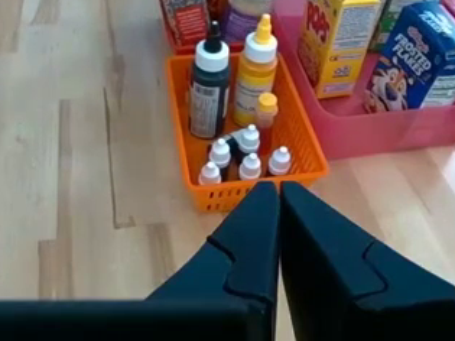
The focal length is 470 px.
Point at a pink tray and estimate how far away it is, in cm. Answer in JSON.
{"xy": [356, 133], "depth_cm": 42.2}
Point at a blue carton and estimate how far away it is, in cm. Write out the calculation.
Pixel: (429, 58)
Endpoints: (401, 108), (451, 17)
Span in the image = sqrt((451 - 401)^2 + (108 - 17)^2) = 104 px
True span ≈ 9.0 cm
Depth = focal length * true span / span in the image = 470 * 9.0 / 104 = 40.7 cm
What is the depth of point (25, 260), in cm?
35.1
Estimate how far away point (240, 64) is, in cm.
41.3
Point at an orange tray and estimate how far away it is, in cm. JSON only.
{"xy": [218, 198], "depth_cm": 37.2}
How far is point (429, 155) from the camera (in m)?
0.47
